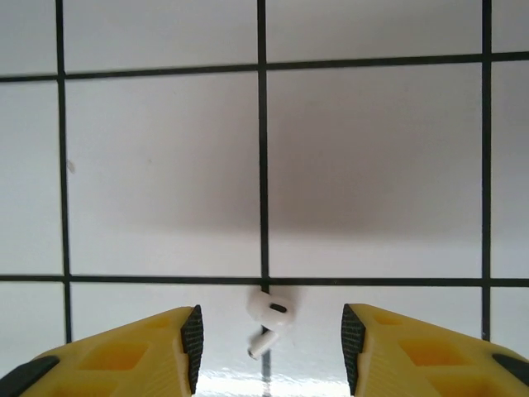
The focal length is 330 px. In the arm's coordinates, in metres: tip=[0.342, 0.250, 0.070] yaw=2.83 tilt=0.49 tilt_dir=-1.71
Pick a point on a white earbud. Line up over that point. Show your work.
White earbud: at (270, 310)
Spot straight below the gripper: (282, 277)
Error right in the picture ≈ -0.006 m
Error up in the picture ≈ -0.015 m
Picture right, in the arm's axes = (cos(yaw), sin(yaw)) = (cos(2.83), sin(2.83)) = (-0.952, 0.307)
Picture up, in the arm's axes = (-sin(yaw), cos(yaw)) = (-0.307, -0.952)
Move = error right * picture right + error up * picture up = -0.006 * (-0.952, 0.307) + (-0.015) * (-0.307, -0.952) = (0.010, 0.012) m
Target = tip + move = (0.342, 0.250) + (0.010, 0.012) = (0.352, 0.262) m
Distance to move = sqrt(0.010^2 + 0.012^2) = 0.016 m
Lined up already (within 0.02 m)? 0.016 < 0.02, so yes
